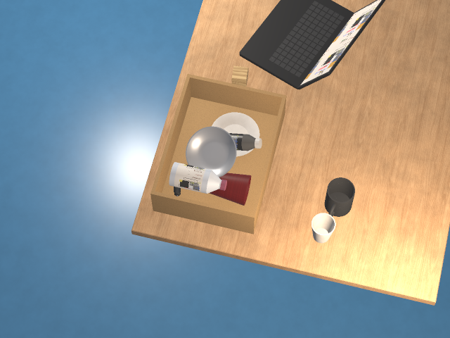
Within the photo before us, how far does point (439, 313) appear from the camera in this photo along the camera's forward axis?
4.102m

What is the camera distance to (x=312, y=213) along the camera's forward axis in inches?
128.63

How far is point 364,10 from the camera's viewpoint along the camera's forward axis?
11.329 ft

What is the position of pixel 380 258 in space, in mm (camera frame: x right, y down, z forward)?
(442, 255, 3206)

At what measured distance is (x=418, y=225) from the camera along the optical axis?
10.660 ft

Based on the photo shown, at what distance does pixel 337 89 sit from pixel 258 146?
344mm

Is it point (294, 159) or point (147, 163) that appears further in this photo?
point (147, 163)

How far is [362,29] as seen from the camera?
3.315 m

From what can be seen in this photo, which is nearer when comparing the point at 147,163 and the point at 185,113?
the point at 185,113

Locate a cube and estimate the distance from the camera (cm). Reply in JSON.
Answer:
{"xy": [240, 75], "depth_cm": 341.4}

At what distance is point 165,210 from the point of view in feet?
10.641

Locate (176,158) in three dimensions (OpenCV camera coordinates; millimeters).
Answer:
(-143, -32, 3342)

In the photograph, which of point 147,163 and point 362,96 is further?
point 147,163

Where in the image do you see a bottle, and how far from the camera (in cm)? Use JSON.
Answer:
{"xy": [195, 179], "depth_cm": 315.1}

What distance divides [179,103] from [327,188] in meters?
0.497

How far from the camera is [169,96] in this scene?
4.496m

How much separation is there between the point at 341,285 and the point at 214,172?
3.623 feet

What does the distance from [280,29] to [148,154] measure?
1.050m

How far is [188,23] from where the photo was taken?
15.233ft
